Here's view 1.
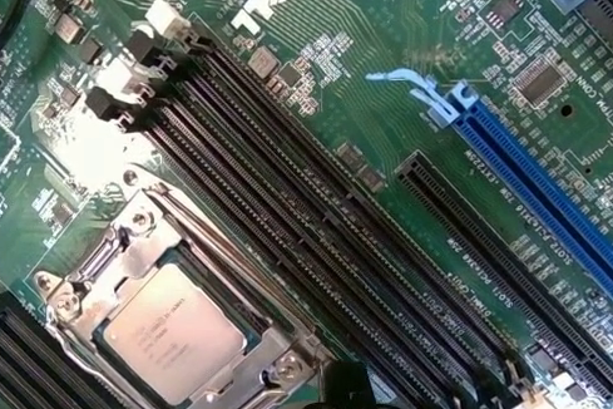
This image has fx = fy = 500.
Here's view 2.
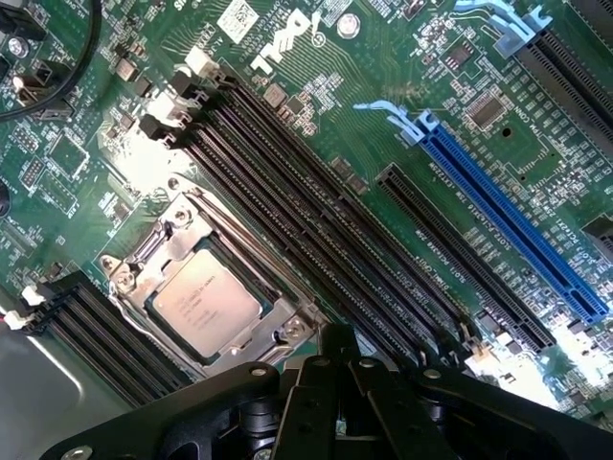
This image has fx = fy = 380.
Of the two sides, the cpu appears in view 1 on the left.
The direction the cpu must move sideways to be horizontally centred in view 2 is right.
